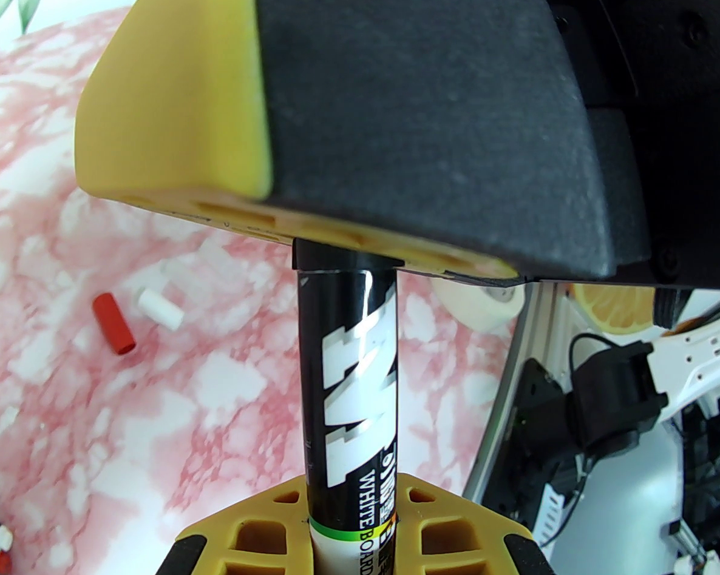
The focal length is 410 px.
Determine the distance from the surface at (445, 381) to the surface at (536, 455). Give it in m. 0.120 metres
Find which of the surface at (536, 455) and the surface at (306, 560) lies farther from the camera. the surface at (536, 455)
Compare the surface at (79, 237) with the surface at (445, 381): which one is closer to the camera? the surface at (79, 237)
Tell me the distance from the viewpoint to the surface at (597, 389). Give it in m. 0.280 metres
